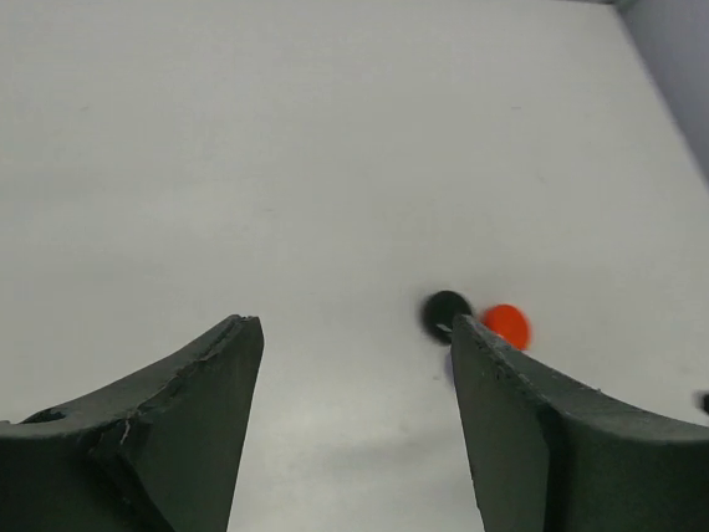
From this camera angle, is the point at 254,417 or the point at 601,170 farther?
the point at 601,170

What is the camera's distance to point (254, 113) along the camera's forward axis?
46.2cm

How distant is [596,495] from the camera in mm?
58

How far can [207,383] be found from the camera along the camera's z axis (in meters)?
0.100

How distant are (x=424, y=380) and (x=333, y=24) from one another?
396mm

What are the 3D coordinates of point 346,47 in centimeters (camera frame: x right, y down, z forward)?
(-0.9, -23.9, 53.2)

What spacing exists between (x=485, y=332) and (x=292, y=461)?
0.284m

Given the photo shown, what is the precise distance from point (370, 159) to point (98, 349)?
11.64 inches

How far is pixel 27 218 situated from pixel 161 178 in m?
0.102

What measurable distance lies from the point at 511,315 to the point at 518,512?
1.265ft

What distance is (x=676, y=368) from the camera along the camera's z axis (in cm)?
52.6

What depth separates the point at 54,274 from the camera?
13.97 inches

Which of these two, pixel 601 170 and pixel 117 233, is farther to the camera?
pixel 601 170

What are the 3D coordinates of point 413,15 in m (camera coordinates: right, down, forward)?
(0.072, -0.304, 0.588)

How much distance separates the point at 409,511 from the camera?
380 mm

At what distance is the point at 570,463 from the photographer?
6.5 cm

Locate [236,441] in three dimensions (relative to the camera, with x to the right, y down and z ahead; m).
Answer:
(-0.030, 0.045, 0.124)

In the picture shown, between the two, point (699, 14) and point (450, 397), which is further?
point (699, 14)

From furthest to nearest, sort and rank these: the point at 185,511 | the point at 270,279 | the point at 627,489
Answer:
the point at 270,279
the point at 185,511
the point at 627,489

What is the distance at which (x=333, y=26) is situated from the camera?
538 mm

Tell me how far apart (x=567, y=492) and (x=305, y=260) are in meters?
0.369

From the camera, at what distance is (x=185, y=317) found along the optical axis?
375 mm

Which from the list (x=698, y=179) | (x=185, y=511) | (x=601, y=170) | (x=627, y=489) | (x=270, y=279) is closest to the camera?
(x=627, y=489)
